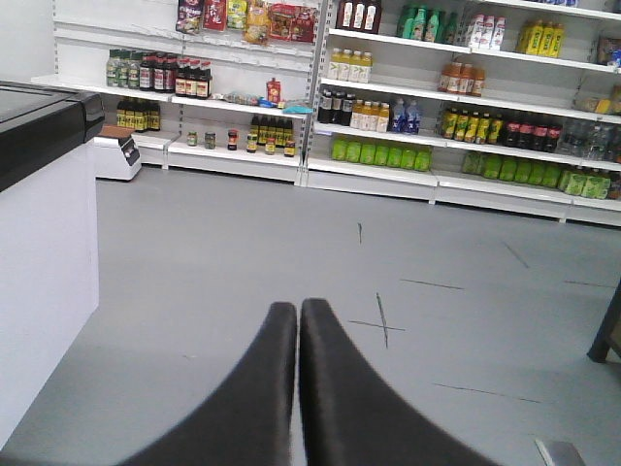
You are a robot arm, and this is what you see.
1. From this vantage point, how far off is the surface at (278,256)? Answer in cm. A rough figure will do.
224 cm
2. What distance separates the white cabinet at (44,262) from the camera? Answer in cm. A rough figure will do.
85 cm
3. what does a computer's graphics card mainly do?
it renders the images and video that get shown on the screen.
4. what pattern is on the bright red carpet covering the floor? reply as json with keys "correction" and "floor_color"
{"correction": "there's no bright red carpet, the floor is plain and grey", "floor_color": "grey"}
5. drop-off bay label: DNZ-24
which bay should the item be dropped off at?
bay DNZ-24
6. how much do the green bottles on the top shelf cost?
i can't tell what they cost from this photo.
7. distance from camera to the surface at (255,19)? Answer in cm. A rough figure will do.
319 cm
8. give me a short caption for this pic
a store-like room with rows of colorful bottles and jars lined up along the back wall.
